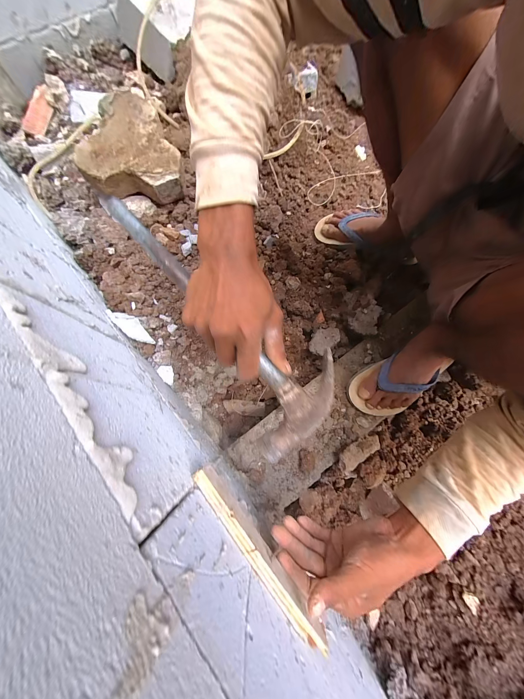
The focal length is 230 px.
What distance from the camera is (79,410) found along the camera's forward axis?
156 millimetres

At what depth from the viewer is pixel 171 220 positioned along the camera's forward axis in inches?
20.80

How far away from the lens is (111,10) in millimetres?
646

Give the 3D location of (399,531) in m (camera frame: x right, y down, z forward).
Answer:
(0.160, 0.212, 0.268)

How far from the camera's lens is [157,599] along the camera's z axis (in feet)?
0.375

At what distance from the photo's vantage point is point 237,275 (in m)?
0.212

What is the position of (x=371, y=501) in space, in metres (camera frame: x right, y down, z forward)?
(0.225, 0.313, 0.474)

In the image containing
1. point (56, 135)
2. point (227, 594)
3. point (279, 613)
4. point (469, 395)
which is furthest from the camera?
point (56, 135)

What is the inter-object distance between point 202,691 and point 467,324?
0.351 meters

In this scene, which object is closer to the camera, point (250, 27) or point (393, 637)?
point (250, 27)

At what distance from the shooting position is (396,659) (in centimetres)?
31.7

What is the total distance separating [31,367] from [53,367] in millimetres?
15

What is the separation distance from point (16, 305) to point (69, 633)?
0.670 feet

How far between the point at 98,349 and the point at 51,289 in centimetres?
8.6

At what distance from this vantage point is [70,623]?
3.13 inches

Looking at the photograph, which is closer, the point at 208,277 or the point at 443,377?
the point at 208,277

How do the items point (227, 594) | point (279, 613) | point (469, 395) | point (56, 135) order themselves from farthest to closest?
1. point (56, 135)
2. point (469, 395)
3. point (279, 613)
4. point (227, 594)

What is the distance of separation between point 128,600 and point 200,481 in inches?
5.57

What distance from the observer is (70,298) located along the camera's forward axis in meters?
0.296

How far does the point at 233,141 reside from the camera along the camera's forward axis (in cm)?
19.4

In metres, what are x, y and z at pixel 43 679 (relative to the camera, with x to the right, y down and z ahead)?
(-0.063, 0.095, 0.066)

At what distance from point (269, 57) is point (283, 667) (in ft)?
1.548

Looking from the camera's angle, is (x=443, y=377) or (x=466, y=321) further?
(x=443, y=377)
